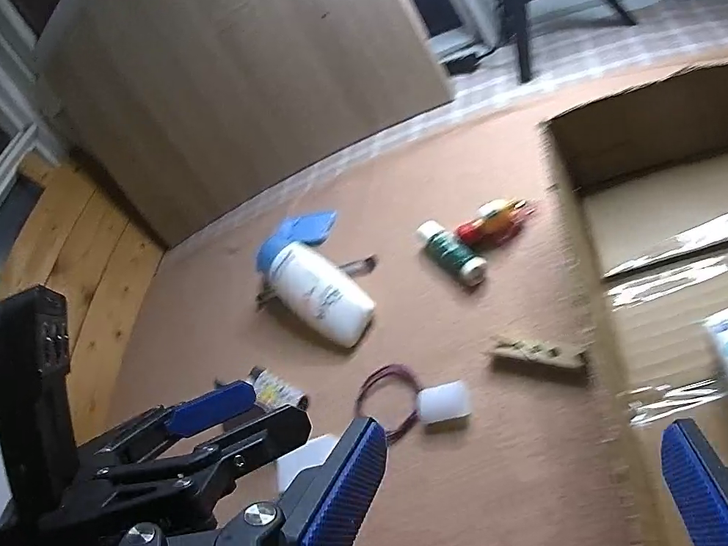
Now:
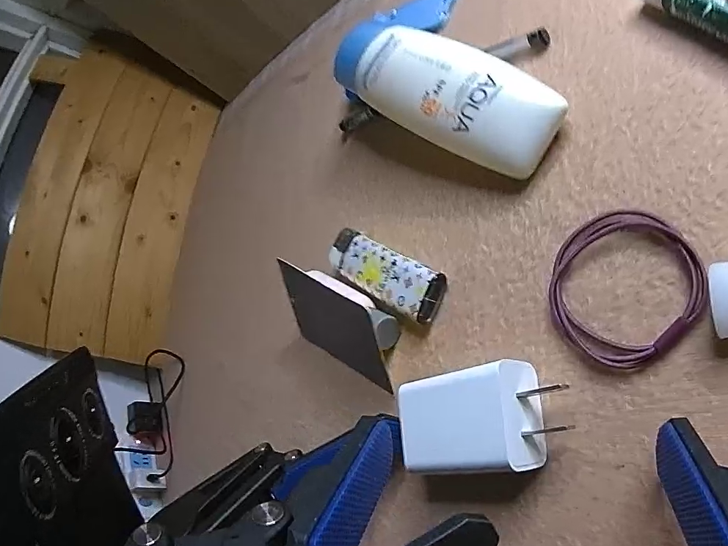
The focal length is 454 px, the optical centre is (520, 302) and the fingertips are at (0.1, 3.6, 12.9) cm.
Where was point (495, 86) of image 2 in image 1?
[339, 294]
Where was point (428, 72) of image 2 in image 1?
[308, 280]
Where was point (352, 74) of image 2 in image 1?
[267, 270]
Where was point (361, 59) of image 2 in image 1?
[273, 261]
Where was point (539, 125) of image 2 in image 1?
[359, 317]
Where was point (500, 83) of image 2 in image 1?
[342, 292]
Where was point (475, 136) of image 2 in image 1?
[327, 322]
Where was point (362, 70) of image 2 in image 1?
[273, 269]
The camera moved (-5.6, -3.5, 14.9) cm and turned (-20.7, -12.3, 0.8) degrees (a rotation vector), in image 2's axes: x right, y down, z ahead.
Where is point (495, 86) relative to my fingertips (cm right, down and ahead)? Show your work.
Same point in image 1: (339, 294)
Lens distortion: too large to triangulate
Depth ~ 16.4 cm
Right of the camera ~ -1.0 cm
Down from the camera ~ -8.5 cm
From the fingertips = (right, down, depth) - fingertips = (-1.0, -8.5, 16.4) - (0.1, 3.6, 12.9) = (-1.1, -12.1, 3.5) cm
Would closing now pinch that exact spot? no
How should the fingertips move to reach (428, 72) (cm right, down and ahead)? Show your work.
Same point in image 1: (308, 280)
Lens distortion: too large to triangulate
Depth ~ 17.8 cm
Right of the camera ~ -4.0 cm
Down from the camera ~ -10.1 cm
From the fingertips = (right, down, depth) - fingertips = (-4.0, -10.1, 17.8) - (0.1, 3.6, 12.9) = (-4.1, -13.7, 4.9) cm
Would closing now pinch that exact spot? no
